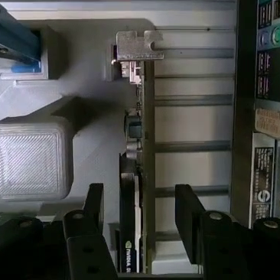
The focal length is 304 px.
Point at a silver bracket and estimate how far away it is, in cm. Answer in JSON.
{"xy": [138, 46], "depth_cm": 12.4}
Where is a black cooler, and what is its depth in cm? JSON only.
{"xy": [128, 235], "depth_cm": 17.8}
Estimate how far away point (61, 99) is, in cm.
22.9
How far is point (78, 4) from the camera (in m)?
0.24
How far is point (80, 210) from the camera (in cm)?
11.5
